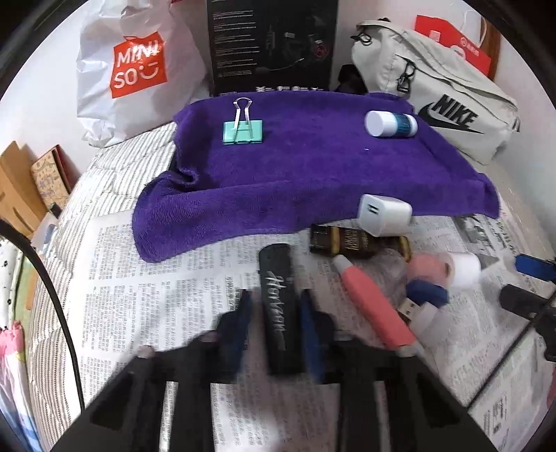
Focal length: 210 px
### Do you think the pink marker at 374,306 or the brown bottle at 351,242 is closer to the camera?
The pink marker

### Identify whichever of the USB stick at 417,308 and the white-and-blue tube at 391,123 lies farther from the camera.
The white-and-blue tube

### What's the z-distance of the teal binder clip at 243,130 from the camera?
21.1cm

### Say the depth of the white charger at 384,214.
12.7cm

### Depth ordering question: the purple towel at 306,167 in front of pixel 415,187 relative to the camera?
Nope

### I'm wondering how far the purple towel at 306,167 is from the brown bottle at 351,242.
9.0cm

